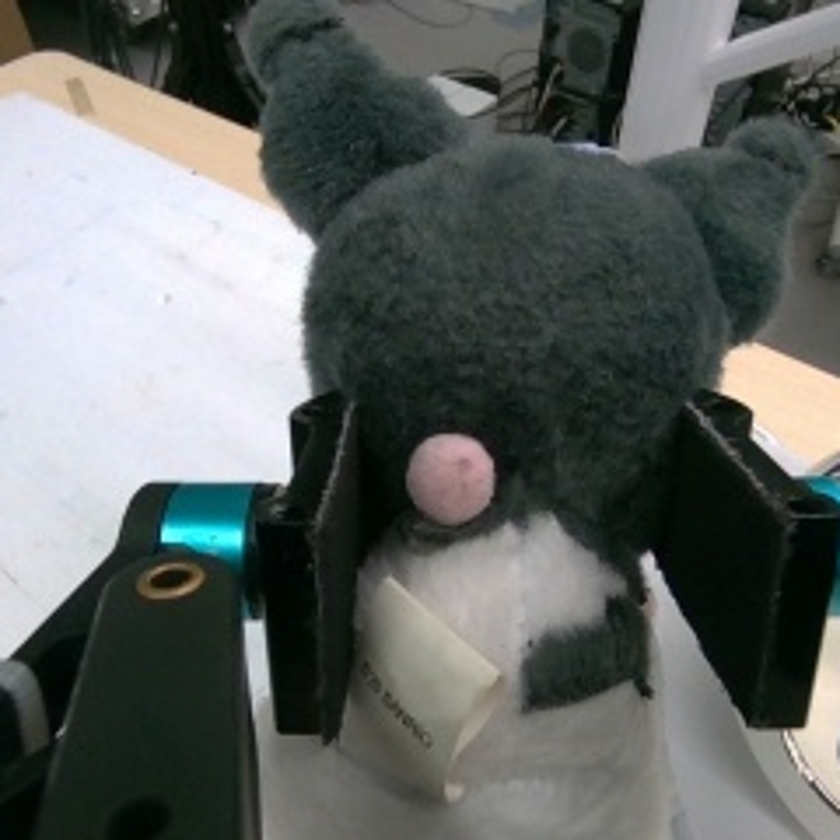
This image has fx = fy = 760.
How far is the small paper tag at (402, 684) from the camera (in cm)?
8.4
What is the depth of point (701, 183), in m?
0.098
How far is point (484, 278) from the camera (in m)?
0.085
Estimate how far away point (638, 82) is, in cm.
17.9
